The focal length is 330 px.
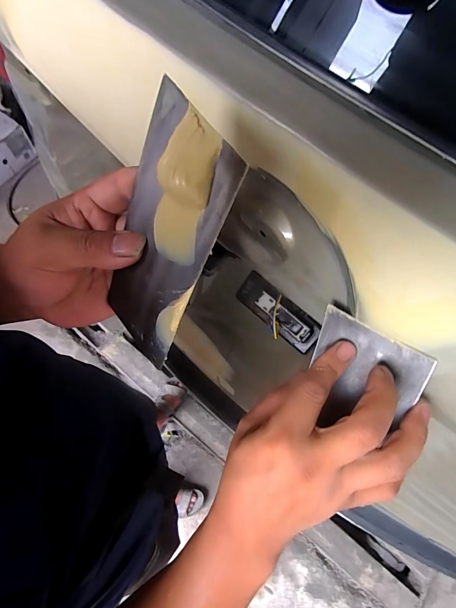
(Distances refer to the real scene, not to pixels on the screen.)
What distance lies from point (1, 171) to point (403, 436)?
76.84 inches

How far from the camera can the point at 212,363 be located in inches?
20.95

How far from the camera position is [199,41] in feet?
0.734

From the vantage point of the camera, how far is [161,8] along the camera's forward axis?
23.7cm

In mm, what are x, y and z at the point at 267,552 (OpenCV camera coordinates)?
(26, 166, 192)

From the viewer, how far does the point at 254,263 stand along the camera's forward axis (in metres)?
0.271

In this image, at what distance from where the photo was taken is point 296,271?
0.247 metres

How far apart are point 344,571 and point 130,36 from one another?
1444 millimetres

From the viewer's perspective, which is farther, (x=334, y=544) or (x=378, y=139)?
(x=334, y=544)

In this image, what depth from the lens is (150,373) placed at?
1.304 metres

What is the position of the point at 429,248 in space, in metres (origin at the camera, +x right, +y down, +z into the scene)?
(0.105, -0.026, 0.173)

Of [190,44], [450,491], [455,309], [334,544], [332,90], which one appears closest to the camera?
[455,309]

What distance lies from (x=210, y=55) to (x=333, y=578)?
141.5cm

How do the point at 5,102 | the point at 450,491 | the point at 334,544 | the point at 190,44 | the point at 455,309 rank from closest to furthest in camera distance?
the point at 455,309, the point at 190,44, the point at 450,491, the point at 334,544, the point at 5,102

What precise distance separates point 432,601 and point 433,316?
1.458 meters

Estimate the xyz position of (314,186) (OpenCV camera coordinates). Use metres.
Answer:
(0.053, -0.066, 0.207)

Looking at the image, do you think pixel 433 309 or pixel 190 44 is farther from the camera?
pixel 190 44

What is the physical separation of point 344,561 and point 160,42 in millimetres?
1422

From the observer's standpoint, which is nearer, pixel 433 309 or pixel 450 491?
pixel 433 309

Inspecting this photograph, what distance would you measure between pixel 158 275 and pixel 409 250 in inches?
5.47

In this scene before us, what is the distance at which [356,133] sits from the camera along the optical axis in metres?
0.187

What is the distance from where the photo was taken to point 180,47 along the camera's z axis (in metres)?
0.228

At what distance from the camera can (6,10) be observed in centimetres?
34.1
